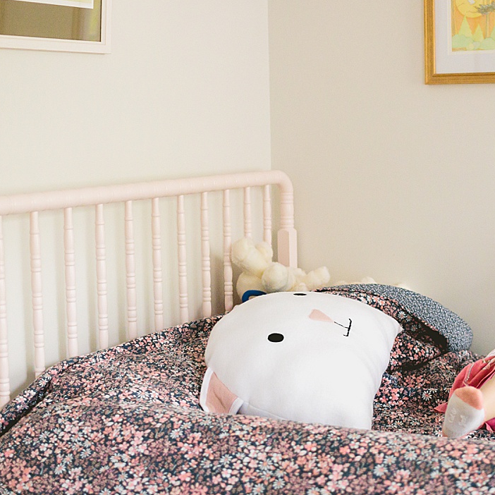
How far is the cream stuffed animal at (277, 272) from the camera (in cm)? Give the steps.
Edge pixels: (236, 283), (329, 272)
Real size ≈ 25.7 cm
Size in the image = √((329 − 236)² + (283 − 272)²) = 94 px
Focal length ≈ 830 px
Depth = focal length × real size / size in the image = 830 × 25.7 / 94 = 226.9 cm
